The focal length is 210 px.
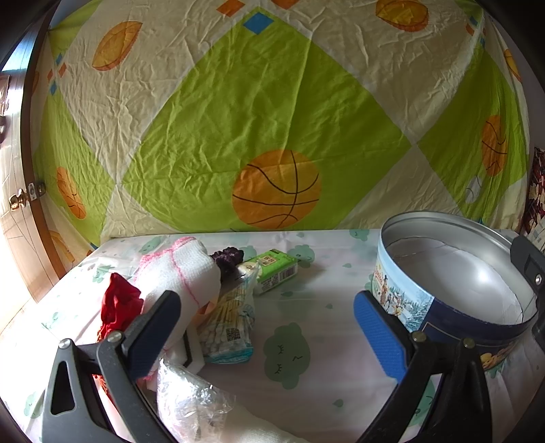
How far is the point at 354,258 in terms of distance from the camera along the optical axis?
298 mm

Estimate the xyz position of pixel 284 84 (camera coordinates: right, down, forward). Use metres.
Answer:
(0.026, -0.216, 0.246)

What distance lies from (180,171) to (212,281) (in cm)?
24.4

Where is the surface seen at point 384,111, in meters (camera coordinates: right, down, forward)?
(0.187, -0.192, 0.250)

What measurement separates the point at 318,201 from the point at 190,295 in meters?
0.274

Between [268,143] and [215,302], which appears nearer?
[215,302]

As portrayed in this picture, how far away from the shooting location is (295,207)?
35.7 centimetres

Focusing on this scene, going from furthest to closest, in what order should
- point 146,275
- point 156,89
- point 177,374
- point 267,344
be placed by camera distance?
point 156,89 → point 267,344 → point 146,275 → point 177,374

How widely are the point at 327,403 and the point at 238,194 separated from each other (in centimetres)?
31.0

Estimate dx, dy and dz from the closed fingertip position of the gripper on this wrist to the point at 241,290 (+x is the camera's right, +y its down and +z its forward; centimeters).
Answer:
(-2.4, 2.1, 6.8)

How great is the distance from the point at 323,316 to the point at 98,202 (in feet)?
1.704

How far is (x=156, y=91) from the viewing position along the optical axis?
25.5 cm

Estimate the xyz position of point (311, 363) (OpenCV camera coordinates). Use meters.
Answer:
(0.040, 0.115, 0.155)

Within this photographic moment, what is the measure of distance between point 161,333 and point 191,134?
30.0cm

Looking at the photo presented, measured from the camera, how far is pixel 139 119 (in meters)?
0.277

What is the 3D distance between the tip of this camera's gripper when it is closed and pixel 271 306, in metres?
0.110

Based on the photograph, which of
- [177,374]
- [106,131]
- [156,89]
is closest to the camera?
[177,374]

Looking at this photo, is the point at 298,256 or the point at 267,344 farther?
the point at 298,256

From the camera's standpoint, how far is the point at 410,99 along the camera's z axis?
0.233 meters

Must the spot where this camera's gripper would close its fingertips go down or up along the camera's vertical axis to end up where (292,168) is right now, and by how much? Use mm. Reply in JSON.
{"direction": "up", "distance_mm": 134}

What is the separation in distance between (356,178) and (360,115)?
10.6cm

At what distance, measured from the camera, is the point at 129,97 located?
10.11 inches

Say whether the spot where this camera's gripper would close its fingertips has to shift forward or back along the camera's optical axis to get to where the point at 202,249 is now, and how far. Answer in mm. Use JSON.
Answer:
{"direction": "forward", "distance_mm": 43}

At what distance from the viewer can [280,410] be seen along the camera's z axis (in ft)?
0.385

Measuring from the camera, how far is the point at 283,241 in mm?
367

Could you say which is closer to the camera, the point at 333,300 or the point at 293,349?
the point at 293,349

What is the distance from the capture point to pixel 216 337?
150mm
